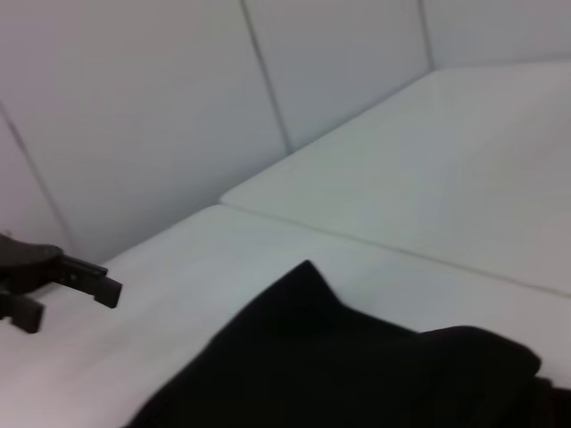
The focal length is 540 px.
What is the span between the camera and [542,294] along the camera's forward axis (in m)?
0.440

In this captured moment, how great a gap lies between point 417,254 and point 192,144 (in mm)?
465

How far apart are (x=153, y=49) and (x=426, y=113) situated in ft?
1.481

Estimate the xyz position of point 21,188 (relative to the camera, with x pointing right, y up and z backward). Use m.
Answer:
(-0.372, 0.038, -0.755)

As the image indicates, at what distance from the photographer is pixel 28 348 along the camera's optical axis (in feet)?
2.105

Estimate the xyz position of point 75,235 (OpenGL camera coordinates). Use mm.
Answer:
(-320, -29, -810)

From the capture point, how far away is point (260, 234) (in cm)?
72.4

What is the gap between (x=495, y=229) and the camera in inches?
21.46

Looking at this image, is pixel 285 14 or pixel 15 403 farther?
pixel 285 14

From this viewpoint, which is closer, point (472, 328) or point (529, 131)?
point (472, 328)

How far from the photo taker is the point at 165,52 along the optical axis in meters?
0.827

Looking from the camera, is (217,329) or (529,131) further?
(529,131)

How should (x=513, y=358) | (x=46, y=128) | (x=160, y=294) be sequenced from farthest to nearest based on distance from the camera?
(x=46, y=128)
(x=160, y=294)
(x=513, y=358)

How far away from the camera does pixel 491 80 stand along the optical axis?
3.070 ft

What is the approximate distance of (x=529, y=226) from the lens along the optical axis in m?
0.531

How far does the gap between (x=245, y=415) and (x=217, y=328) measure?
0.152 meters

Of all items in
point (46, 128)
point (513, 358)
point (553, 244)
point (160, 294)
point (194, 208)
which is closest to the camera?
point (513, 358)

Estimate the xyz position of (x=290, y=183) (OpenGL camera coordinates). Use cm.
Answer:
(-0.1, 5.2, -85.4)

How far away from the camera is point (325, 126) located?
3.329ft

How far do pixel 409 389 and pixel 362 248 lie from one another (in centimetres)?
23.1

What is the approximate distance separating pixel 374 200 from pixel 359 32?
45.2cm

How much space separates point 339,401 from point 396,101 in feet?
2.444

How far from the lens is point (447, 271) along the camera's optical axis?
508mm
